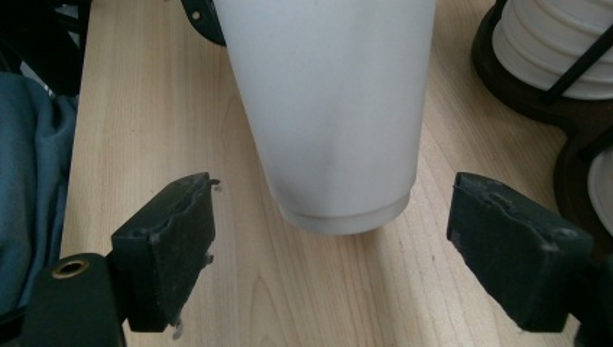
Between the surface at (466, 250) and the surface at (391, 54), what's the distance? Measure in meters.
0.06 meters
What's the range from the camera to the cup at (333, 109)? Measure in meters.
0.10 meters
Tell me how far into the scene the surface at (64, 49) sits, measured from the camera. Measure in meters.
0.37 meters
